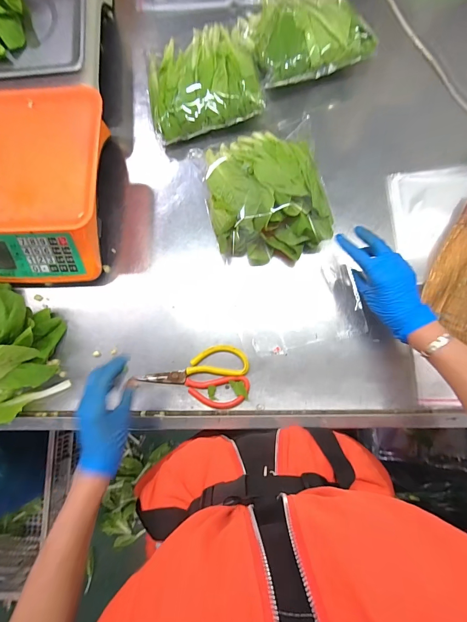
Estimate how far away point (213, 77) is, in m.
0.53
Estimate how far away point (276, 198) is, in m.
0.48
